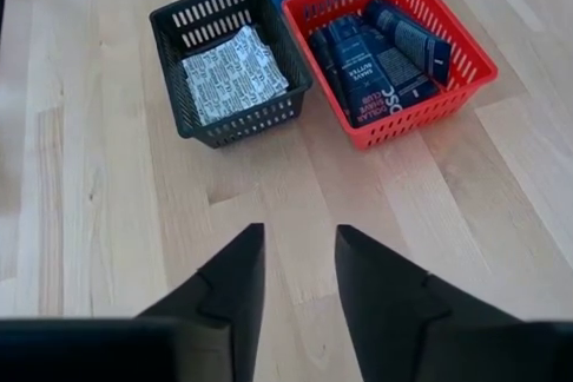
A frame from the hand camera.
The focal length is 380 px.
**Which side of centre would the red basket @ (394, 47) appear on in a copy of this photo wrongly mirrored left-to-right once, right or left? Format: JSON**
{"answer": "left"}

**If a spotlight crossed the photo starting at the left edge, would it light the red basket @ (394, 47) before or after lighting the centre? Format: JSON**
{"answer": "after"}

